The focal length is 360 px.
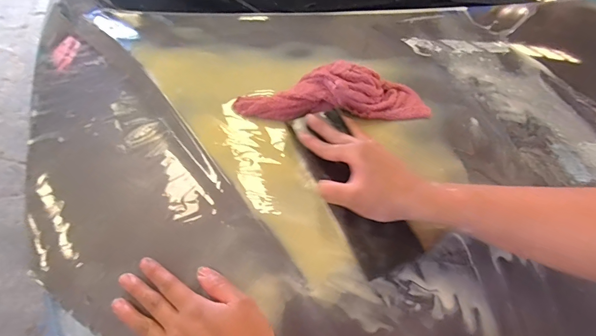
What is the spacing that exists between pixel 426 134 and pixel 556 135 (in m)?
0.222

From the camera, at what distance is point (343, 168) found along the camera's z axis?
1.389 ft

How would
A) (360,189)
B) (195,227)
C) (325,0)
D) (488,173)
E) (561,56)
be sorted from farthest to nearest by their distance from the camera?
(561,56), (325,0), (488,173), (195,227), (360,189)

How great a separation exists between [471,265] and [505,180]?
0.469 ft

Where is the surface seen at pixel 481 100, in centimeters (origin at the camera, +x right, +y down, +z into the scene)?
(30.4, -11.1, 58.6)

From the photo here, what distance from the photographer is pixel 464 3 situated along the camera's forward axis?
3.075ft

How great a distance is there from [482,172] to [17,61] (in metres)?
2.798

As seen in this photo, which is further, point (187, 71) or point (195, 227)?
point (187, 71)

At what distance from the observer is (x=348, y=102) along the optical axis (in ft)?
1.706

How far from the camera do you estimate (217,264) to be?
414mm

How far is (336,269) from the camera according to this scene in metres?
0.405

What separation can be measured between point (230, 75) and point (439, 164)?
0.357m

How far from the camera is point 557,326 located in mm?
411

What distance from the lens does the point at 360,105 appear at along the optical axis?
20.63 inches

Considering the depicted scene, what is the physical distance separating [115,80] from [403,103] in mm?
453

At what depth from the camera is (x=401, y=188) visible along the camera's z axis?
0.385 m

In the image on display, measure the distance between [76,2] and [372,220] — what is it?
774mm

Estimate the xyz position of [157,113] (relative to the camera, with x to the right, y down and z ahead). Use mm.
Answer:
(-201, -78, 538)

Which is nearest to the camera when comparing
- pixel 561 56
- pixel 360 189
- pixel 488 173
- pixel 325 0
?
pixel 360 189

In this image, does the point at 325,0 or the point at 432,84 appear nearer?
the point at 432,84

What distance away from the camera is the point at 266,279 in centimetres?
40.0

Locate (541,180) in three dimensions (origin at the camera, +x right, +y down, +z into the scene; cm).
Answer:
(34.5, 1.8, 49.4)

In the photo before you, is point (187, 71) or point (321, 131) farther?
point (187, 71)
